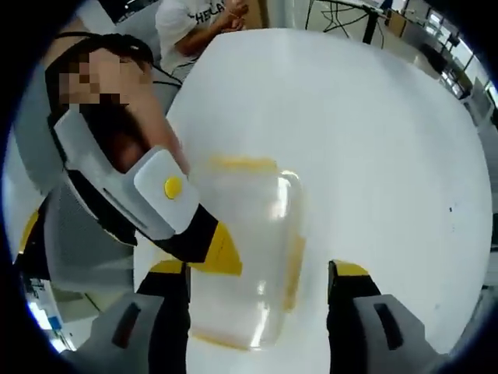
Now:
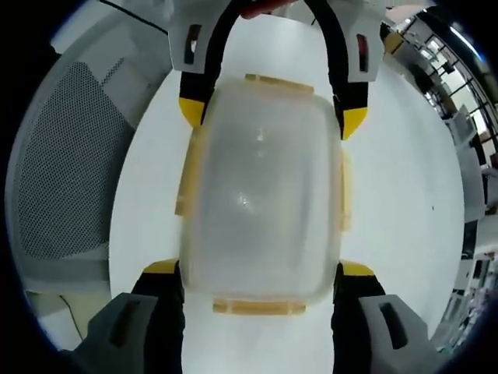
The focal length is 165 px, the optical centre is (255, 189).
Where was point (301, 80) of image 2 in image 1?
[281, 100]
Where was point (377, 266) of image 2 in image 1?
hidden
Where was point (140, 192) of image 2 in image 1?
hidden
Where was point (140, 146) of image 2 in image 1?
hidden
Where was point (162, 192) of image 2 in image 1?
hidden
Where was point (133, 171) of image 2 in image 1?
hidden
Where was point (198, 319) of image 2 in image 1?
[196, 319]
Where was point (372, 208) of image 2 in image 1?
[362, 225]
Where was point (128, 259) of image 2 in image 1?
[146, 270]
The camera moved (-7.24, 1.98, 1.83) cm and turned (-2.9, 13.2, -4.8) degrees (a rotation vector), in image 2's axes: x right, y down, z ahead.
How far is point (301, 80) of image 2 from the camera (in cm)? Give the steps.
In image 1: (281, 100)
Lens distortion: too large to triangulate
Depth by eye: about 21.2 cm
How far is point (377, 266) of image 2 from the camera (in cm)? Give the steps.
In image 1: hidden, so can't triangulate
Depth by eye: about 17.1 cm
